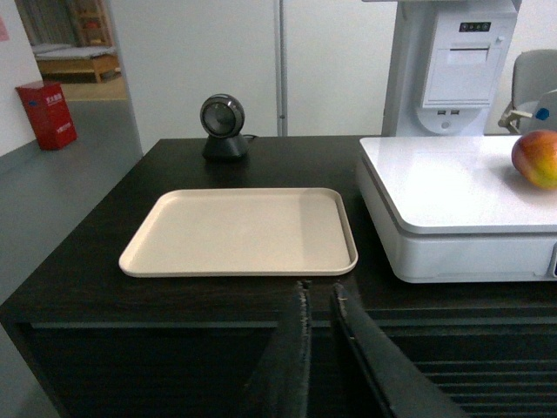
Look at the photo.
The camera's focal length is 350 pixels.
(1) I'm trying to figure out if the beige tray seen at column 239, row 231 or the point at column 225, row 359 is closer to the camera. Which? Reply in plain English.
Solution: Of the beige tray seen at column 239, row 231 and the point at column 225, row 359, the shallower in depth is the point at column 225, row 359.
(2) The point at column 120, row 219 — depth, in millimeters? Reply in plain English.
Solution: The distance between the lens and the point at column 120, row 219 is 553 millimeters.
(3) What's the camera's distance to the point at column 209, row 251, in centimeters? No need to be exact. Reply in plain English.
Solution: The distance from the camera to the point at column 209, row 251 is 47 centimeters.
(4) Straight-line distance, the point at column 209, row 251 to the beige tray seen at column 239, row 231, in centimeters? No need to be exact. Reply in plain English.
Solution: In the real scene, the point at column 209, row 251 and the beige tray seen at column 239, row 231 are separated by 6 centimeters, point to point.
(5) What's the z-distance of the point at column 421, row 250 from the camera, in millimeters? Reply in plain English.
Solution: Measured from the camera, the point at column 421, row 250 is 368 millimeters away.
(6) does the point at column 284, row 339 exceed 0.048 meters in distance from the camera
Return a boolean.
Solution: True
